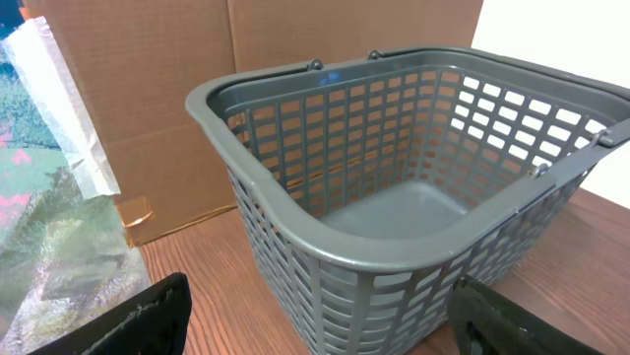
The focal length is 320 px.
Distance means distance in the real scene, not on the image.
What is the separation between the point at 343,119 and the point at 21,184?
412 mm

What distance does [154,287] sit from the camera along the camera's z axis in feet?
0.27

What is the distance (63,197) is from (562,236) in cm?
78.0

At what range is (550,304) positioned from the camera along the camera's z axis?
44.5 centimetres

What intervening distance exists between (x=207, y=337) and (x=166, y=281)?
1.181 ft

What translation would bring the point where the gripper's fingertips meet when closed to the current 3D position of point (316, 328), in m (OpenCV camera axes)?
(0.000, 0.096, 0.179)

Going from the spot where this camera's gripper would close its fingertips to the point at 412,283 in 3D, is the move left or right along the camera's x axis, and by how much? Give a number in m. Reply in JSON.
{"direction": "right", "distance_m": 0.062}

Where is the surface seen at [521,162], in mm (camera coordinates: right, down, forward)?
(286, -22, 447)

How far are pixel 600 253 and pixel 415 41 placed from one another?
498mm

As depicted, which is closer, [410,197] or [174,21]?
[174,21]

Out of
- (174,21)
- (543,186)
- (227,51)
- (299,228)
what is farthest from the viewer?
(227,51)

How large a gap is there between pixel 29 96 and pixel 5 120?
0.121 feet

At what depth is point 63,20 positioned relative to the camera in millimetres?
331

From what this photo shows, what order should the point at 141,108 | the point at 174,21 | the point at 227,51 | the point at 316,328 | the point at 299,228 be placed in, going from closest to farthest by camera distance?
the point at 299,228
the point at 316,328
the point at 174,21
the point at 141,108
the point at 227,51

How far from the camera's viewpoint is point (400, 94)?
0.49 metres

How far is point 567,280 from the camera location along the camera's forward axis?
47.8 cm

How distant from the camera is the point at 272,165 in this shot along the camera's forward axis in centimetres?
41.8

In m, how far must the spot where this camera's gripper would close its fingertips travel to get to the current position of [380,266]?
0.06

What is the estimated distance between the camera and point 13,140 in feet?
1.19

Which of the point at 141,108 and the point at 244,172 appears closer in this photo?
the point at 244,172

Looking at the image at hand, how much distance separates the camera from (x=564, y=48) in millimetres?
631

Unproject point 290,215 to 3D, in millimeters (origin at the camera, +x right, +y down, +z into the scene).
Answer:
(-14, 20, 173)

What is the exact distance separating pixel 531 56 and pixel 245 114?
25.79 inches

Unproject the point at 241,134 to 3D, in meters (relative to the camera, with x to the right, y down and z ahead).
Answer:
(-0.089, -0.051, 0.374)

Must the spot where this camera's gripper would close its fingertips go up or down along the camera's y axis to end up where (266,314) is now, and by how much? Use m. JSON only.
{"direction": "down", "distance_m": 0.144}

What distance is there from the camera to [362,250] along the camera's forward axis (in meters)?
0.15

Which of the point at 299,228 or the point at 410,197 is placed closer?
the point at 299,228
